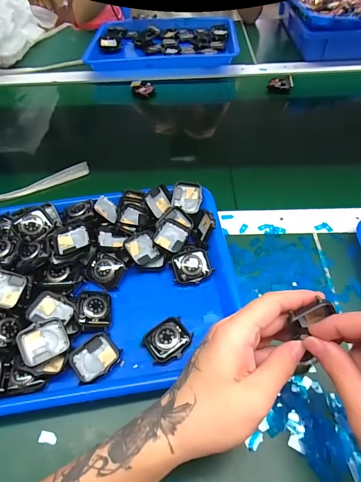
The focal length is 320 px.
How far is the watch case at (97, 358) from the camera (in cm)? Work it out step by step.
Edge pixels: (75, 373), (115, 344)
Physical span ≈ 4.9 cm
Span in pixels = √((115 - 75)² + (373 - 344)²) = 49 px
Distance = focal length · physical span / span in pixels = 320 · 4.9 / 49 = 32.0 cm
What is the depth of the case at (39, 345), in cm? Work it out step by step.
Edge pixels: (19, 351), (66, 331)
Physical span ≈ 4.9 cm
Span in pixels = √((66 - 19)² + (351 - 331)²) = 51 px
Distance = focal length · physical span / span in pixels = 320 · 4.9 / 51 = 30.7 cm
